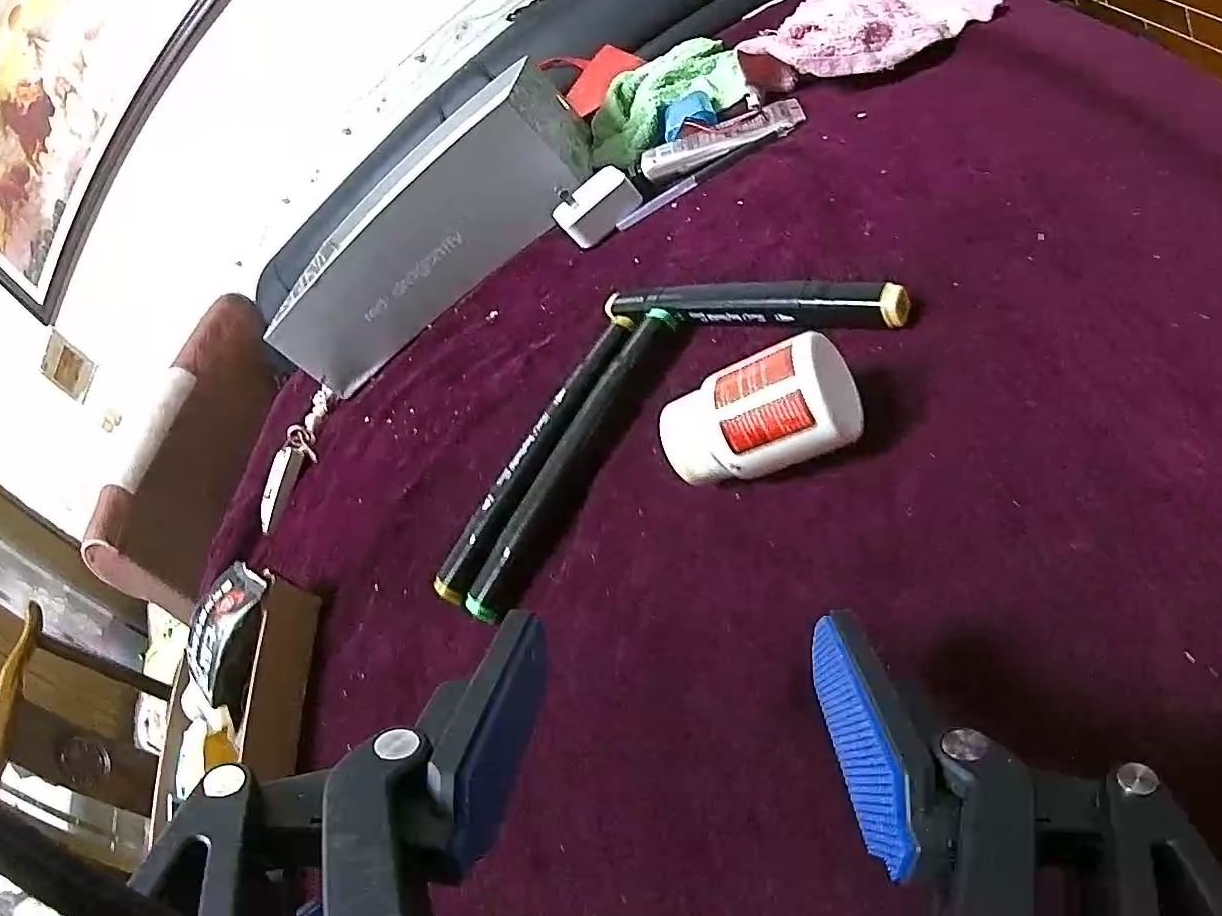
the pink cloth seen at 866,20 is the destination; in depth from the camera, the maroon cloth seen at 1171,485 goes farther
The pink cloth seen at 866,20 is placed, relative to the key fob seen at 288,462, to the right in this shot.
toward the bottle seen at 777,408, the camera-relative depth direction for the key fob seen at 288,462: closer
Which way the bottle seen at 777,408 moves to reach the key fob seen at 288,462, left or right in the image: left.
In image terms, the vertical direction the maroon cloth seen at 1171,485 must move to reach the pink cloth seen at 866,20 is up.
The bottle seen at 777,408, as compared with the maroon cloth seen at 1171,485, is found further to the left in the image.
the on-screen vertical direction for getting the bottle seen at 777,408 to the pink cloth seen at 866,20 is up
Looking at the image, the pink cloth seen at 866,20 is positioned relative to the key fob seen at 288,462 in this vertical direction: up.
